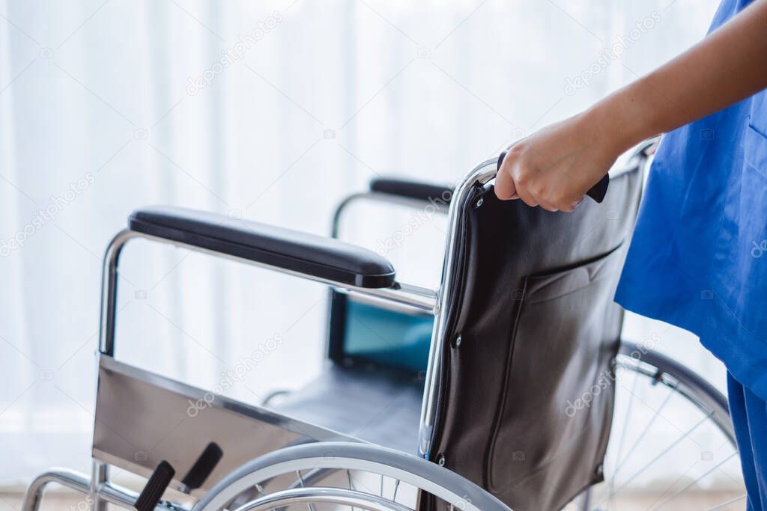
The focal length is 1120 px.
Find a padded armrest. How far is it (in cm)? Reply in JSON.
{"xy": [266, 245], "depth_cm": 128.7}
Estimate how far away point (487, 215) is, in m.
1.164
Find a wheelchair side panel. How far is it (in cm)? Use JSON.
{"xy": [183, 424], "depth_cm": 141.7}
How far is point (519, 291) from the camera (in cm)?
123.5
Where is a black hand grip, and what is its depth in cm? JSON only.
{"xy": [592, 191], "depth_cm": 110.9}
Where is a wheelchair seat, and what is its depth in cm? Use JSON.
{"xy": [361, 405], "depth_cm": 157.7}
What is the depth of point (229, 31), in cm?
211.5
